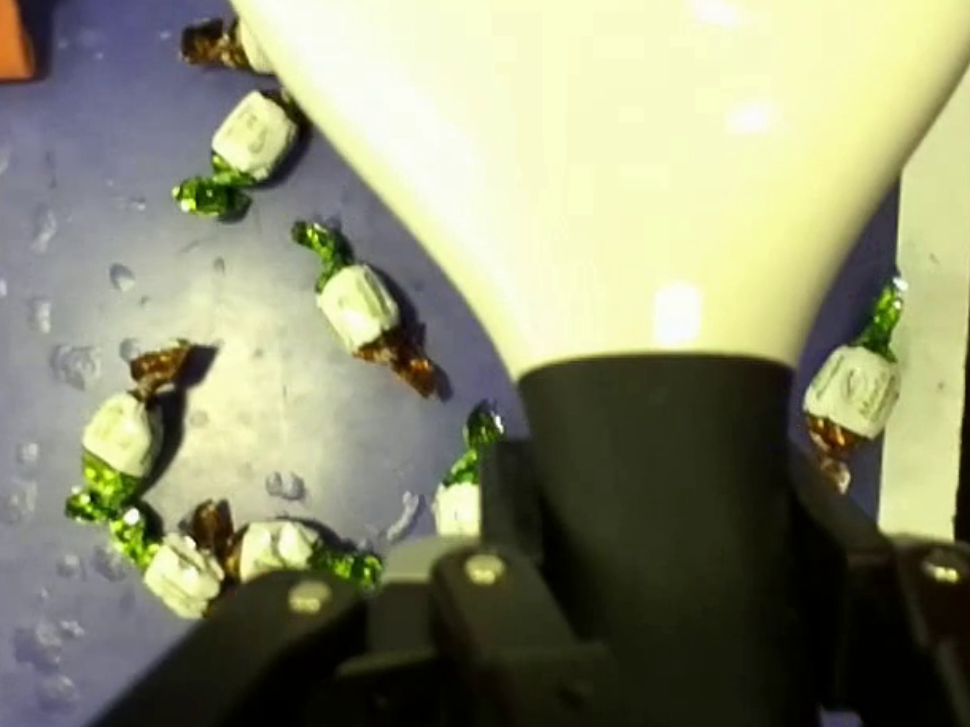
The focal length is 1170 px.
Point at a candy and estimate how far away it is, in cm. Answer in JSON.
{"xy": [355, 298], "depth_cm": 33.2}
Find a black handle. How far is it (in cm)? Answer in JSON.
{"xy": [659, 441], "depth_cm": 14.2}
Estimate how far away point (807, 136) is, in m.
0.14
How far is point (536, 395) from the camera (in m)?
0.15
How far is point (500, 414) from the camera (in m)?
0.34
